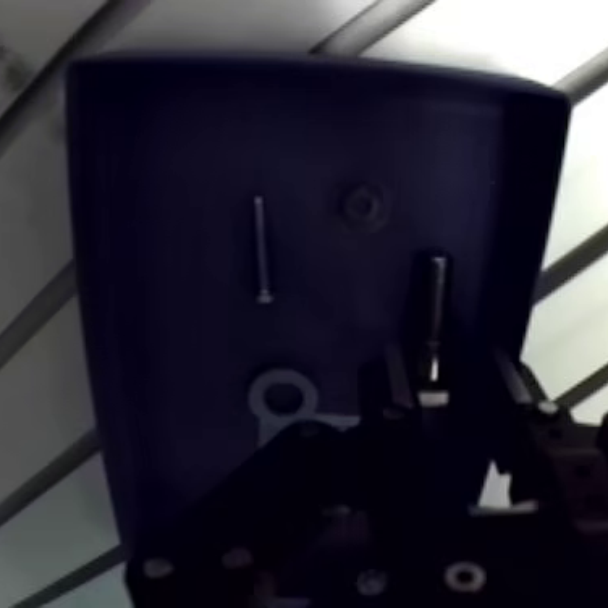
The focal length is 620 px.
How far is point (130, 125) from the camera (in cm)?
16.0
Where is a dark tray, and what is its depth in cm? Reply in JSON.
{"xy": [317, 133], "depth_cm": 16.5}
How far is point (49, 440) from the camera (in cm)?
22.0
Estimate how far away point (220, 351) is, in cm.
19.6
